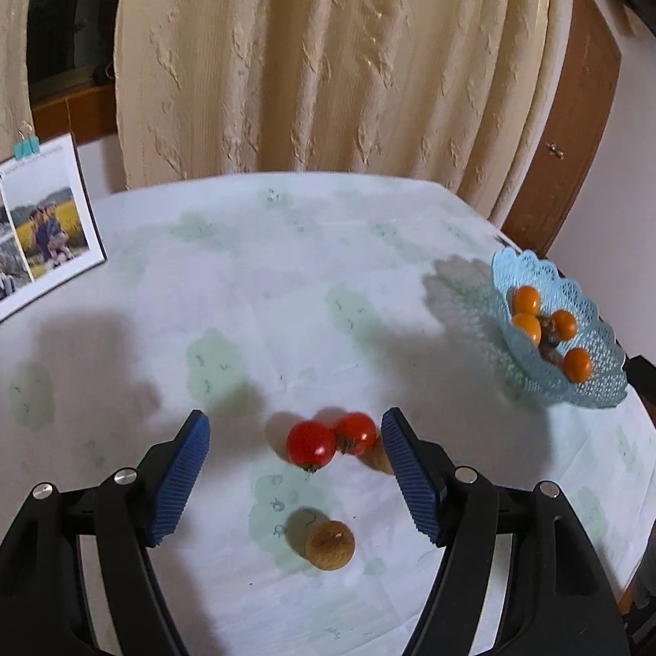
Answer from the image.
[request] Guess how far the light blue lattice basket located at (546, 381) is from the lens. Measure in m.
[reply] ~0.193m
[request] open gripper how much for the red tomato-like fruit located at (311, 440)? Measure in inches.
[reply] ~1.1in
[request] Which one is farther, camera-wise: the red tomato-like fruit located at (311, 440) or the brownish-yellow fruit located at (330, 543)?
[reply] The red tomato-like fruit
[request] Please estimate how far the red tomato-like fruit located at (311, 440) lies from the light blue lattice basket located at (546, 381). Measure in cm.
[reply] ~20.3cm
